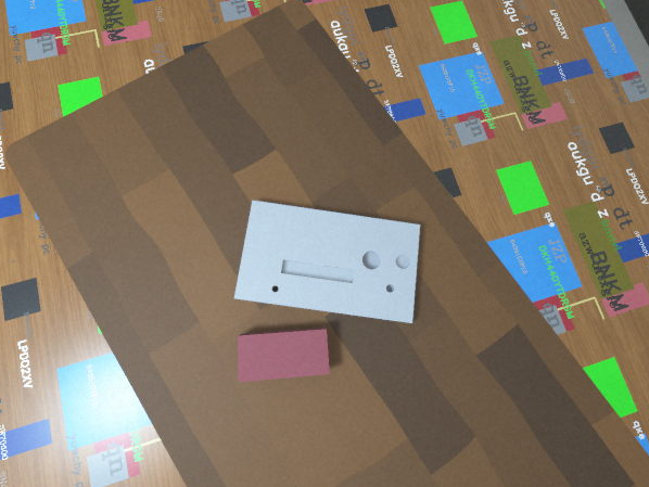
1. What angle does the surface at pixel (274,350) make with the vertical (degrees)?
90
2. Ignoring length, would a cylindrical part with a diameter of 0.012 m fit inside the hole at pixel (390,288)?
No
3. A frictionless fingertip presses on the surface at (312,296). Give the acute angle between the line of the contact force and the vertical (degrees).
0
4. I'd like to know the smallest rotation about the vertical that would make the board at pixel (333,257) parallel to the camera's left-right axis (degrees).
8
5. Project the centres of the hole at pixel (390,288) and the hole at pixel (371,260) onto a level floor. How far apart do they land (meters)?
0.026
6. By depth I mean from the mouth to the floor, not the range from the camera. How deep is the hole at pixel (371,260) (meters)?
0.007
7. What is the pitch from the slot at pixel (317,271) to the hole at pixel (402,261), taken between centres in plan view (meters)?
0.067
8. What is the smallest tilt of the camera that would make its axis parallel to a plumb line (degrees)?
10
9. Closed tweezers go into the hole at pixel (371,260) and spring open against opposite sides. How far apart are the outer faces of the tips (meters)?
0.014
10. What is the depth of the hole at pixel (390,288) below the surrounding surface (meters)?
0.007
